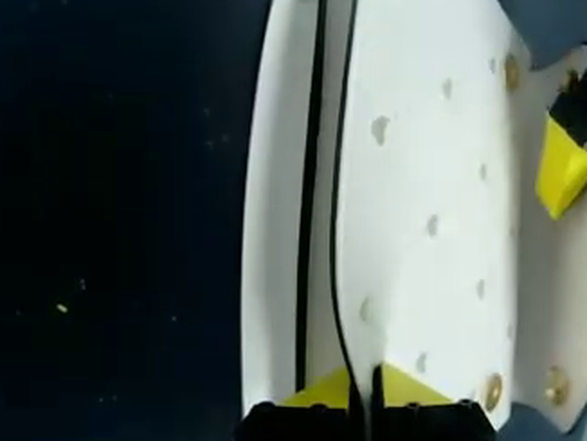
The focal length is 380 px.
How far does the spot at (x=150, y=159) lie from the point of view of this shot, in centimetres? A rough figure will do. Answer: 12 cm.
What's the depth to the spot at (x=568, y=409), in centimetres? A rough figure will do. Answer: 13 cm.
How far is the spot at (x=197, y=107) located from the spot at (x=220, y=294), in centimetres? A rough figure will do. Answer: 6 cm.
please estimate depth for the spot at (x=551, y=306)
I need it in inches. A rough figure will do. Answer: 6 in.
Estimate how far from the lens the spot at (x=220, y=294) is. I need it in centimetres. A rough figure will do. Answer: 13 cm.
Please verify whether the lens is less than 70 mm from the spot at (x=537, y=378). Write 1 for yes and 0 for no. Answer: 0
